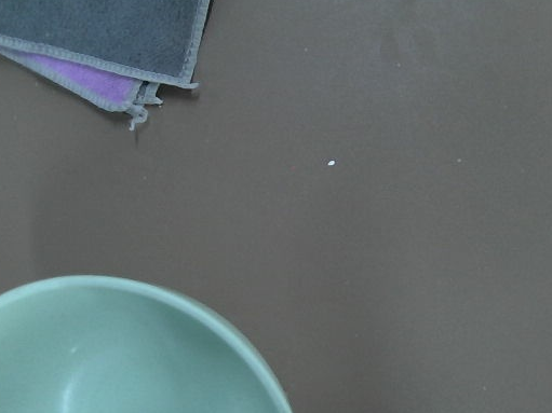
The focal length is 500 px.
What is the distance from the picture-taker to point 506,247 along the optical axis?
0.806 ft

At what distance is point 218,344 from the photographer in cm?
20.3

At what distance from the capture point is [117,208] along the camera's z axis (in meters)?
0.275

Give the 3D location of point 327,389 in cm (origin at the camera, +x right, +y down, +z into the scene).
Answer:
(2.7, 9.5, 25.5)

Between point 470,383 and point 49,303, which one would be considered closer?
point 49,303

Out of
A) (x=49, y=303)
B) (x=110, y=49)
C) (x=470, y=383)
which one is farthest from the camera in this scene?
(x=110, y=49)

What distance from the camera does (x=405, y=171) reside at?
0.832ft

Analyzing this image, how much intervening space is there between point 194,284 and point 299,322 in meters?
0.060

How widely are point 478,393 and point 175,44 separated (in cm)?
23.6

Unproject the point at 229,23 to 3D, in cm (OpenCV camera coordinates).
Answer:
(-2.5, -9.8, 26.9)

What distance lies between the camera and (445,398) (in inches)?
9.73

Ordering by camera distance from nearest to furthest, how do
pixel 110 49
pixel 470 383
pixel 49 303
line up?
pixel 49 303
pixel 470 383
pixel 110 49

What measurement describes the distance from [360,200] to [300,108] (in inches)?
2.23

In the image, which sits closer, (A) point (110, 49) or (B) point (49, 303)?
(B) point (49, 303)

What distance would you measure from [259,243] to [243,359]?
0.245 feet

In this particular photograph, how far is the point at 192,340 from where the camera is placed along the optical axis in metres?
0.204

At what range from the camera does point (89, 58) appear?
0.271 meters

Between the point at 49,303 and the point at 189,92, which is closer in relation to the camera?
the point at 49,303

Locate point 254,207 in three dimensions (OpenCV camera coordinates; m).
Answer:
(-0.011, 0.001, 0.264)

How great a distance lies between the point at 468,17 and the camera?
252 millimetres

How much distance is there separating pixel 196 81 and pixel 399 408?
200mm

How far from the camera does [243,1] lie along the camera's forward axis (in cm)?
26.9

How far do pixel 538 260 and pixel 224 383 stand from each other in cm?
16.0
